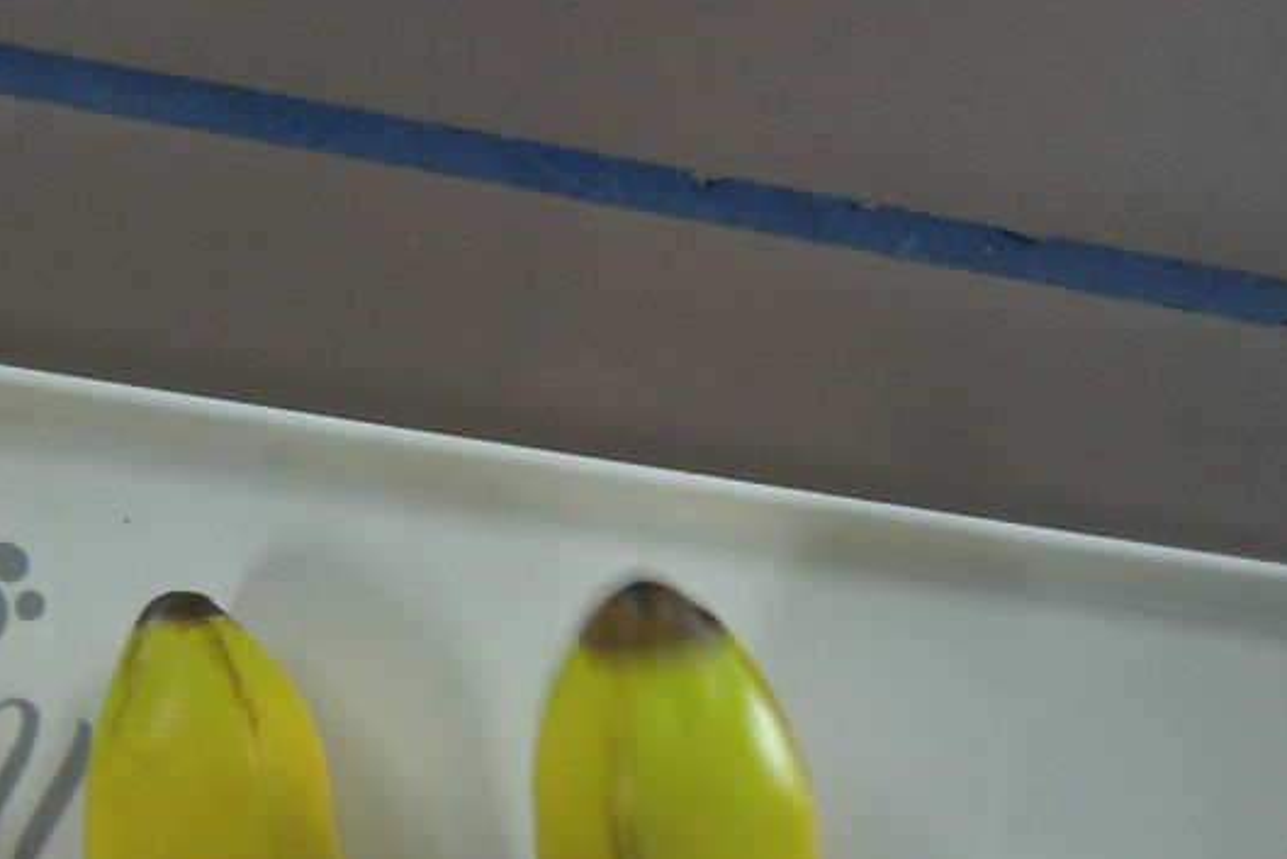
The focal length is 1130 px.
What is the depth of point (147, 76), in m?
0.21
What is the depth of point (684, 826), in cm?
13.6
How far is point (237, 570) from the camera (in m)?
0.20
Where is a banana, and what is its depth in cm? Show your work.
Location: (210, 838)
Edge pixels: (86, 809), (329, 797)
Size in pixels = sqrt((329 - 86)^2 + (809 - 797)^2) = 243 px
Actual size: about 3.5 cm
Distance = focal length * actual size / size in pixels = 1130 * 3.5 / 243 = 16.3 cm
